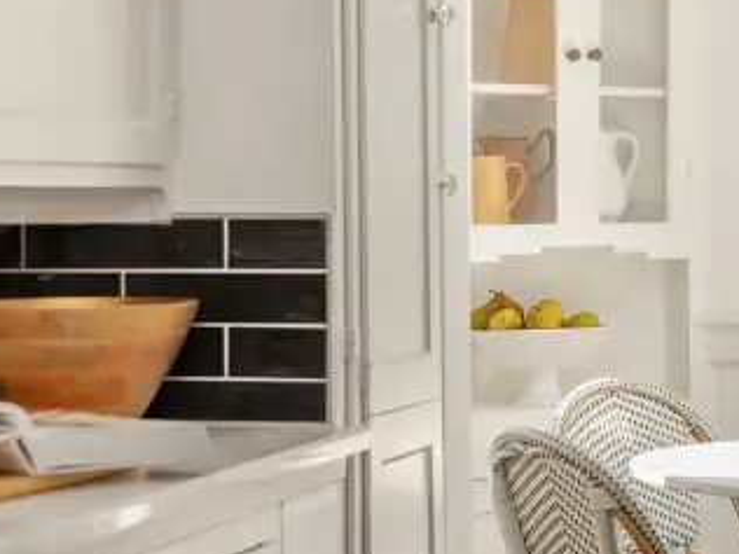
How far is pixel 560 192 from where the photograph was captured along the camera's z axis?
4.90 metres

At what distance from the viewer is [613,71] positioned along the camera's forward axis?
5.04m

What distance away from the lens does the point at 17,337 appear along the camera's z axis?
295cm

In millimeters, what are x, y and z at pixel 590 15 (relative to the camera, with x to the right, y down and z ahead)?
(513, -609, 4936)

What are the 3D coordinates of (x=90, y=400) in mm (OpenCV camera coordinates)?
(-383, 170, 2958)

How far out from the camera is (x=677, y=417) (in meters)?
4.37

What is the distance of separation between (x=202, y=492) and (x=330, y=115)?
0.77m

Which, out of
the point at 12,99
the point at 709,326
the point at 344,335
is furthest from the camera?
the point at 709,326

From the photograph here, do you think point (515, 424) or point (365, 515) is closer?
point (365, 515)

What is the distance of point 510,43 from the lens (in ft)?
16.2

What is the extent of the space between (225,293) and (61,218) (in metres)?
0.30

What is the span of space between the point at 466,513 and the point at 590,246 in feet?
3.04

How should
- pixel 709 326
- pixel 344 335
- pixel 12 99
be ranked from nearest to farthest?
1. pixel 12 99
2. pixel 344 335
3. pixel 709 326

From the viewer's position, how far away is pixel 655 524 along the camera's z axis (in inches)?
169

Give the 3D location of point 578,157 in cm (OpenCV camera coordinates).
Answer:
(48, -28, 491)

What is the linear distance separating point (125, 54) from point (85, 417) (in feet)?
1.70

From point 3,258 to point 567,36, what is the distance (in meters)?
2.06

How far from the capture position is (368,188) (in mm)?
3136

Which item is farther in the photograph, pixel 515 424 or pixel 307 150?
pixel 515 424

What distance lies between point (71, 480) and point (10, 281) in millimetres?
768

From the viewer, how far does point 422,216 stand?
3.42 metres

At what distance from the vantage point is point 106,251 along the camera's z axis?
10.4ft

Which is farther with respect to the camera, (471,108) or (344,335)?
(471,108)
